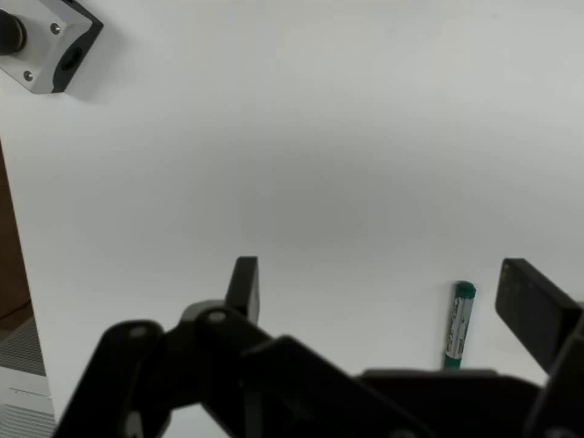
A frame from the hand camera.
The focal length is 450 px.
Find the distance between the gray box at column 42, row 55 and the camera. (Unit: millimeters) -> Close to 372 millimeters.
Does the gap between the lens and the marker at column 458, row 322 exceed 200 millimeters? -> Yes.
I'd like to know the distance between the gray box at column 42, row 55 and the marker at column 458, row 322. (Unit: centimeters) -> Roughly 46.3 centimeters.
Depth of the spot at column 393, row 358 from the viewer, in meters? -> The depth is 0.507 meters.
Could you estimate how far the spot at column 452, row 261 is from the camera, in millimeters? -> Close to 462 millimeters.
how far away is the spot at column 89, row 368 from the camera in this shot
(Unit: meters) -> 0.096 meters, roughly.
